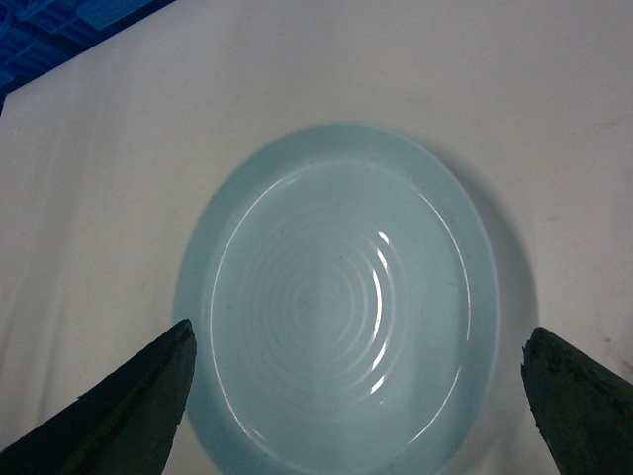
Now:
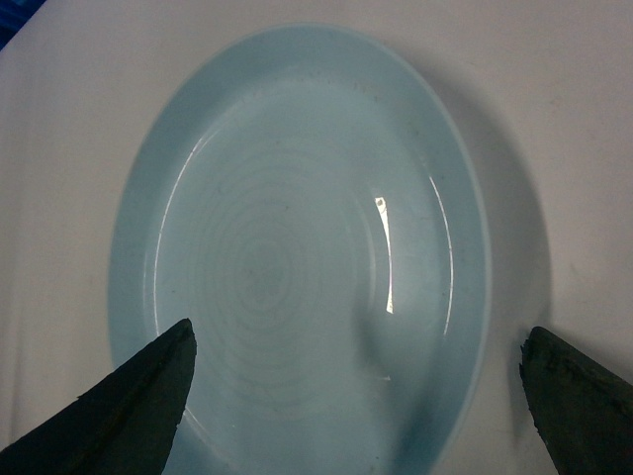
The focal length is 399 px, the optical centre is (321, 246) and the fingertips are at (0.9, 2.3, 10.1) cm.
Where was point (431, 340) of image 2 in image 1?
[447, 374]
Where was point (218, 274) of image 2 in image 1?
[273, 299]
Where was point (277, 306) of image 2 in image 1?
[324, 332]
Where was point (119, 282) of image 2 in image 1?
[183, 294]
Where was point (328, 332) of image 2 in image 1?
[365, 358]
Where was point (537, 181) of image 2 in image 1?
[535, 271]
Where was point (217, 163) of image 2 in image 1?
[282, 210]
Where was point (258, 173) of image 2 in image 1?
[319, 225]
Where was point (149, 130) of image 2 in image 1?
[228, 175]
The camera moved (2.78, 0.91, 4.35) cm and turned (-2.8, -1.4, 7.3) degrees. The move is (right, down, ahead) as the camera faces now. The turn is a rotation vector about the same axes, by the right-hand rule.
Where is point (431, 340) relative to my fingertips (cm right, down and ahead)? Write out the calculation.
Same point in image 1: (447, 374)
Lens distortion: small
Without the rotation = (447, 374) rotated by (2.8, 1.4, -7.3) degrees = (470, 336)
Shift in x = 470 - 431 = 39 px
Pixels from centre = 470 - 321 = 149 px
Depth = (focal length × move right - pixels from centre × move ahead) / shift = (399 × 2.78 - 149 × 4.35) / 39 = (1109.22 - 648.15) / 39 = 461.07 / 39 = 11.8 cm
Right of the camera = (x - centre x) × depth / focal length = (431 - 321) × 11.8 / 399 = 3.3 cm
Down from the camera = (y - centre y) × depth / focal length = (340 - 246) × 11.8 / 399 = 2.8 cm
Offset = (right, down, depth) - fingertips = (3.3, 2.8, 11.8) - (0.9, 2.3, 10.1) = (2.4, 0.5, 1.7) cm
Between the fingers? maybe
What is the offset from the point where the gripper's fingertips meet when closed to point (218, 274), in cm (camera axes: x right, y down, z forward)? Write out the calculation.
Same point in image 1: (273, 299)
Lens distortion: small
Without the rotation = (273, 299) rotated by (2.8, 1.4, -7.3) degrees = (289, 284)
Shift in x = 289 - 218 = 71 px
Pixels from centre = 289 - 321 = -32 px
Depth = (focal length × move right - pixels from centre × move ahead) / shift = (399 × 2.78 - (-32) × 4.35) / 71 = (1109.22 - (-139.2)) / 71 = 1248.42 / 71 = 17.6 cm
Right of the camera = (x - centre x) × depth / focal length = (218 - 321) × 17.6 / 399 = -4.5 cm
Down from the camera = (y - centre y) × depth / focal length = (274 - 246) × 17.6 / 399 = 1.2 cm
Offset = (right, down, depth) - fingertips = (-4.5, 1.2, 17.6) - (0.9, 2.3, 10.1) = (-5.4, -1.1, 7.5) cm
Between the fingers? no
